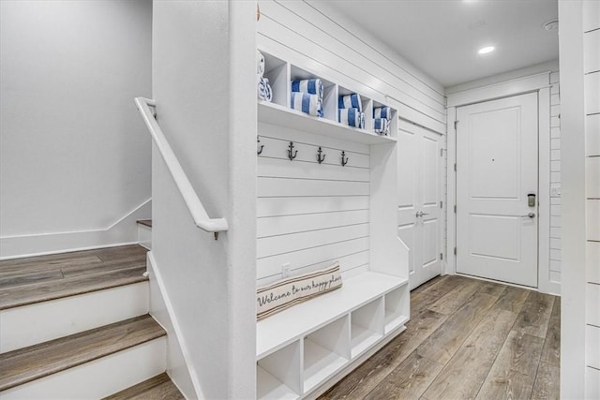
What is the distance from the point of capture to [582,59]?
3.20ft

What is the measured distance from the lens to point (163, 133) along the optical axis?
153 cm

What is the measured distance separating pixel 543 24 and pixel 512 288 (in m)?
2.88

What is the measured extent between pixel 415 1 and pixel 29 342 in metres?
3.24

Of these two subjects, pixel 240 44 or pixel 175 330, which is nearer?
pixel 240 44

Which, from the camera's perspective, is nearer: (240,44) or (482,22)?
(240,44)

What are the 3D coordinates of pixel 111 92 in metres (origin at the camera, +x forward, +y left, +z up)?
(2.47, 1.57, 0.90)

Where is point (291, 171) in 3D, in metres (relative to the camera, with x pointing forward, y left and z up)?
(2.09, 0.06, 0.20)

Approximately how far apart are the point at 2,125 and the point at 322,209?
227cm

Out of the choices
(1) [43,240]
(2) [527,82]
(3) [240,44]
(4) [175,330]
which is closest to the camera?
(3) [240,44]

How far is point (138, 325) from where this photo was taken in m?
1.46

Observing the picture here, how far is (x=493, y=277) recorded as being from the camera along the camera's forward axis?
3.92m

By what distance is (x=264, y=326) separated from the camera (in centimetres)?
168

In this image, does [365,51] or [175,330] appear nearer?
[175,330]

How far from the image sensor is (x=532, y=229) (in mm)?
3604

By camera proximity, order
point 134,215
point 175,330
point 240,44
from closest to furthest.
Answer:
point 240,44, point 175,330, point 134,215

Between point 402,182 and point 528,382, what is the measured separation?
6.65 feet

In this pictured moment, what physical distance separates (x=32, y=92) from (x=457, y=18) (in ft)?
11.3

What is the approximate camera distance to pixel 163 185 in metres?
1.50

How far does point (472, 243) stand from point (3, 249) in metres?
4.83

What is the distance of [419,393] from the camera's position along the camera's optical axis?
1.78 meters

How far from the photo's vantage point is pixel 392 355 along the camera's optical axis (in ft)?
7.14

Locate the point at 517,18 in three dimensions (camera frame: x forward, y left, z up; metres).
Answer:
(2.64, -1.92, 1.61)
